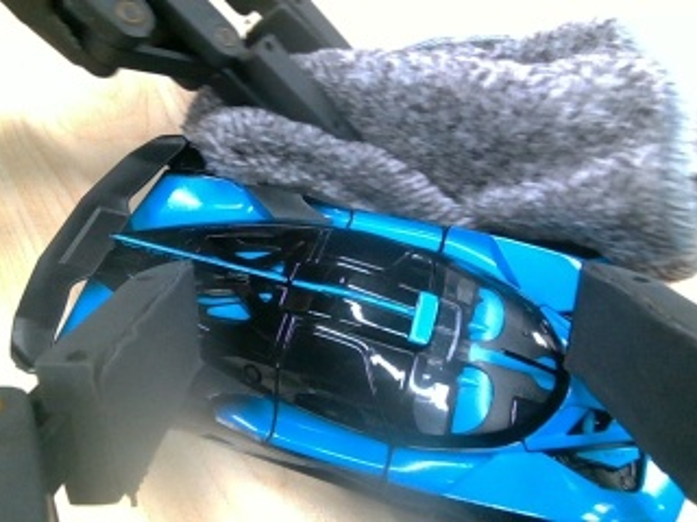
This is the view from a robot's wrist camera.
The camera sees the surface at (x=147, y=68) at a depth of 10.5 cm.
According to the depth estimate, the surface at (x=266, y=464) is 11.5 cm from the camera.
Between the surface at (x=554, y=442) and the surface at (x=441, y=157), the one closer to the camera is the surface at (x=554, y=442).
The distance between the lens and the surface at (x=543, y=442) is 9.4 cm.
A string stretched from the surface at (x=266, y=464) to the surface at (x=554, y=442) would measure 6.6 cm.
